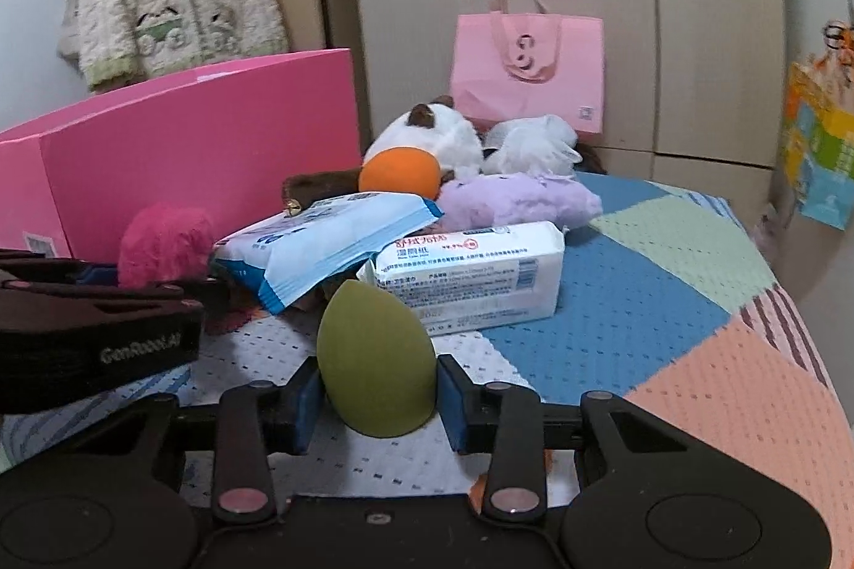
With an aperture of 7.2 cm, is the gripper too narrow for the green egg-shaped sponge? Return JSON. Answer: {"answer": false}
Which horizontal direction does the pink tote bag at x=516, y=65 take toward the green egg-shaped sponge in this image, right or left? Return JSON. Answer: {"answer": "left"}
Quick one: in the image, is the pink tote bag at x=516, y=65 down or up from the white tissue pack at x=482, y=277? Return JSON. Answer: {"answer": "up"}
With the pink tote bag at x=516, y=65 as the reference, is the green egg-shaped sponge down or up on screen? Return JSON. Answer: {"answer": "down"}
